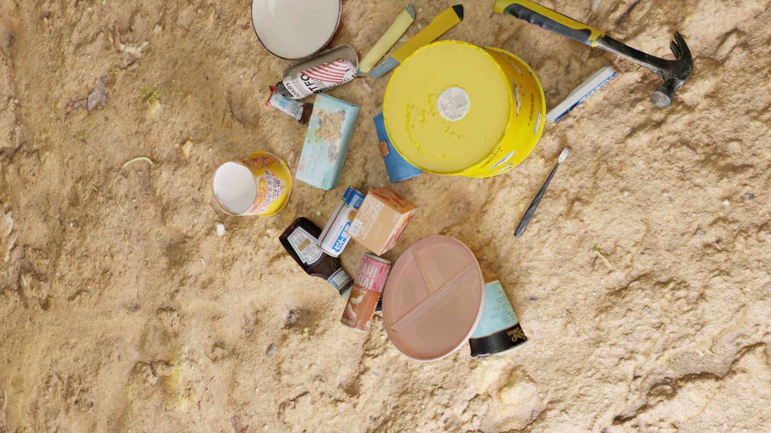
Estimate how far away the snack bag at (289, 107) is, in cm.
110.0
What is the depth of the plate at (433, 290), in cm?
99.8
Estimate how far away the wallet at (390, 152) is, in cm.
100.4
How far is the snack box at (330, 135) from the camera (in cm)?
106.9
